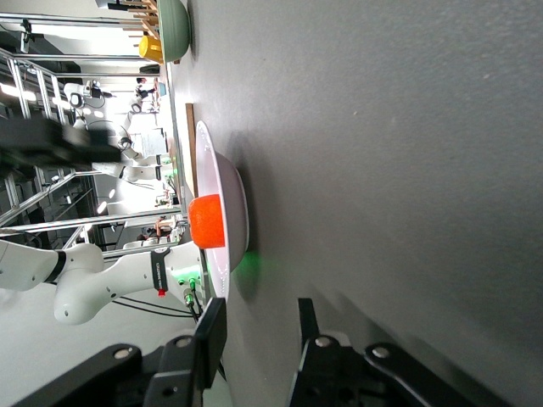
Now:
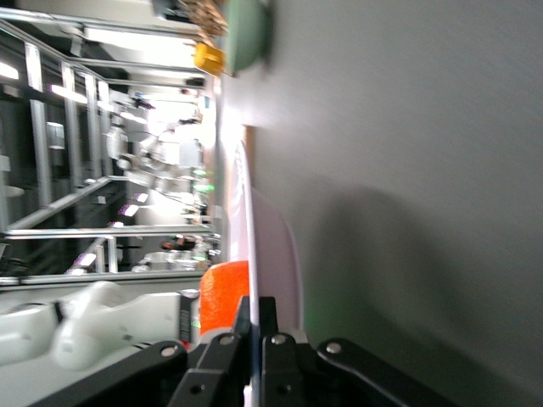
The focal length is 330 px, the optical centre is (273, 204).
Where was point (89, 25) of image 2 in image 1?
[33, 21]
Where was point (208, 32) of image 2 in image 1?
[148, 23]
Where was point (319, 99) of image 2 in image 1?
[214, 76]
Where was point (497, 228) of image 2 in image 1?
[257, 125]
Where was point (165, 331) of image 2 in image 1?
[143, 286]
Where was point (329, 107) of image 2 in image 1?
[218, 81]
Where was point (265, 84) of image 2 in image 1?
[194, 68]
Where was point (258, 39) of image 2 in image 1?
[182, 33]
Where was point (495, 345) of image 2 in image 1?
[263, 175]
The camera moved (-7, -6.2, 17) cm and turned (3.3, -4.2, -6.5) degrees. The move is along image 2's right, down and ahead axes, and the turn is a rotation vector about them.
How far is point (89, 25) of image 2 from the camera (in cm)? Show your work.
In image 1: (33, 21)
Lens distortion: small
Without the rotation = (33, 21) rotated by (-3.3, 4.2, 6.5) degrees = (94, 30)
Shift in x = 94 - 89 = 5 px, too small to triangulate
Depth: about 173.4 cm
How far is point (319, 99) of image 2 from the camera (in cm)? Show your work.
In image 1: (214, 76)
Lens distortion: small
Without the rotation = (214, 76) rotated by (-3.3, 4.2, 6.5) degrees = (253, 94)
Shift in x = 253 - 319 = -66 px
Pixels from centre = 253 - 273 = -20 px
Depth = (focal length * move right - pixels from centre * move ahead) / shift = (330 * (-7) - (-20) * 17) / (-66) = (-2310 - (-340)) / (-66) = -1970 / (-66) = 29.8 cm
